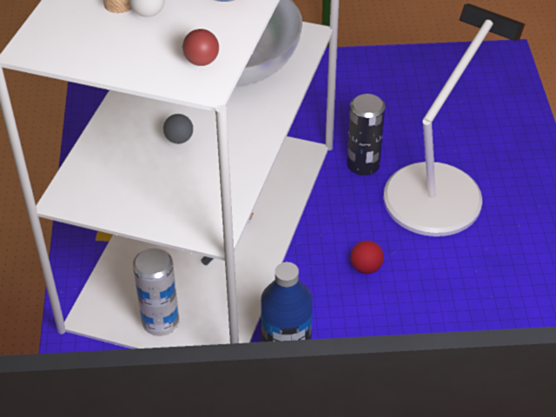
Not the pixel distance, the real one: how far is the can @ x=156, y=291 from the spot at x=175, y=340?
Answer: 0.10 m.
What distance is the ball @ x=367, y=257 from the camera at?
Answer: 1.58 m.
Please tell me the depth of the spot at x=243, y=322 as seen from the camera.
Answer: 1.55 m.
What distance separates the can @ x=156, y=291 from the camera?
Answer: 1.45 m.
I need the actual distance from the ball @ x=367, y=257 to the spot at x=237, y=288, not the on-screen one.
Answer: 0.19 m.
